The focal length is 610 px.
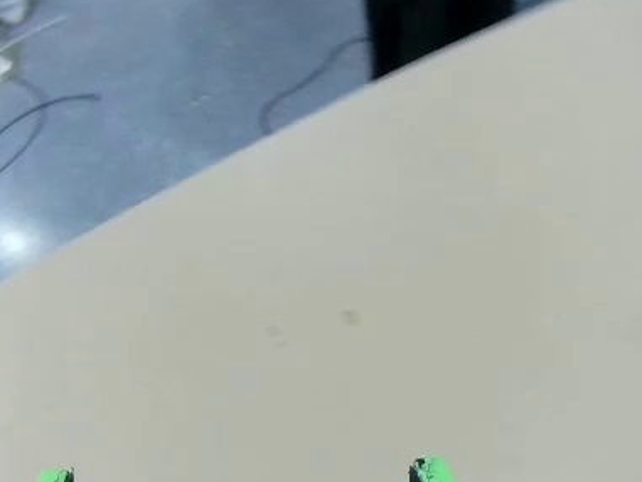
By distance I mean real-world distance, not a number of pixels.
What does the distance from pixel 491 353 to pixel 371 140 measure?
0.703ft

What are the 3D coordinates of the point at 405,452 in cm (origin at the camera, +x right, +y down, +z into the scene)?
(5.9, 14.2, 39.1)

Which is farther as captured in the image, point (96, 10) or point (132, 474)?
point (96, 10)

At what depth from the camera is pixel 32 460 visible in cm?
43.3

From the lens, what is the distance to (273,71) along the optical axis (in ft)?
6.669

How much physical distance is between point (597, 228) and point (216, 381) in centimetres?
31.9

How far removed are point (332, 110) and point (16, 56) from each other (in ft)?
8.153

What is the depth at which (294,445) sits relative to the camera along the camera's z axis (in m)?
0.408

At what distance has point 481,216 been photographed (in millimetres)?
472

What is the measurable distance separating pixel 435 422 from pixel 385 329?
0.078 metres

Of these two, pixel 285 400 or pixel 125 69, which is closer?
pixel 285 400

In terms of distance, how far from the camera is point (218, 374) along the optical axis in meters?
0.445

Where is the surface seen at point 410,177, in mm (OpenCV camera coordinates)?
(74, -53, 502)

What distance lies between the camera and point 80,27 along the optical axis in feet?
8.052

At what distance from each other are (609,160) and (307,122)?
0.881 feet

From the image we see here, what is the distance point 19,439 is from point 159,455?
134 millimetres

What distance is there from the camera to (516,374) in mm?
404

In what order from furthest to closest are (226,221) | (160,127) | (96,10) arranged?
(96,10) → (160,127) → (226,221)

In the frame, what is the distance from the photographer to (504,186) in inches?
18.95

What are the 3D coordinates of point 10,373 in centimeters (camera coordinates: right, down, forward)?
(-27.3, 11.2, 47.7)

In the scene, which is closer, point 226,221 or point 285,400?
point 285,400

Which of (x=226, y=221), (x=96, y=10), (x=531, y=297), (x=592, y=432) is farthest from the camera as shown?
(x=96, y=10)

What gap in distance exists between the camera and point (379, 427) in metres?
0.404
